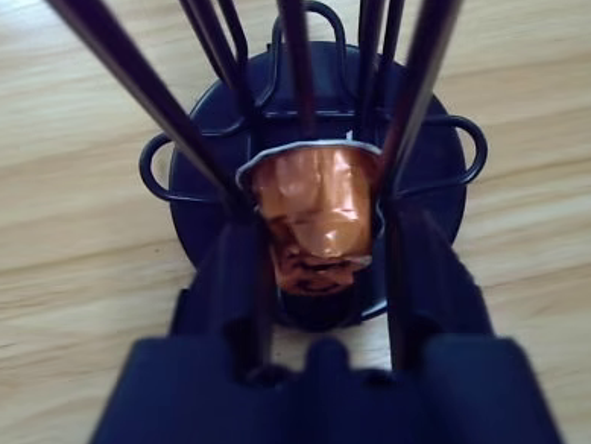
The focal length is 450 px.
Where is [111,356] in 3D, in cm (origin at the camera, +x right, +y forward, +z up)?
(-6.7, 16.8, -4.9)

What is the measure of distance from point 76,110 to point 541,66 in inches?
7.42

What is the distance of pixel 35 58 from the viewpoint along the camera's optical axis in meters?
0.194

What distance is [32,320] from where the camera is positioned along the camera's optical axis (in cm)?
17.3

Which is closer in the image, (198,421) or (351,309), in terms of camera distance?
(198,421)

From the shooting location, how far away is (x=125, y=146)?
0.183 metres

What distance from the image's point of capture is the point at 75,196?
0.181m

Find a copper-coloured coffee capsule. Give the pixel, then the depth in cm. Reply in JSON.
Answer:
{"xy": [315, 219], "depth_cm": 10.3}

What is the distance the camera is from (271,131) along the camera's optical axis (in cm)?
16.6

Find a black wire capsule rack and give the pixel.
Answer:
(315, 105)

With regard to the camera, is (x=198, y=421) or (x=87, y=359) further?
(x=87, y=359)

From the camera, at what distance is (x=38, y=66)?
0.632ft

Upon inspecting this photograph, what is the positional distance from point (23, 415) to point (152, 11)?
164mm

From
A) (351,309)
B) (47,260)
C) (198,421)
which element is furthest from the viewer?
(47,260)

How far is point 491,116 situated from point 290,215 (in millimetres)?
114

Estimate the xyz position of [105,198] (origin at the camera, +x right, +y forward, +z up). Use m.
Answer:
(-0.073, 0.180, 0.009)

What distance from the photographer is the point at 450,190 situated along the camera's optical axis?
0.157m

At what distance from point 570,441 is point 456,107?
130mm

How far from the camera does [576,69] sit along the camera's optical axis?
17.7 cm
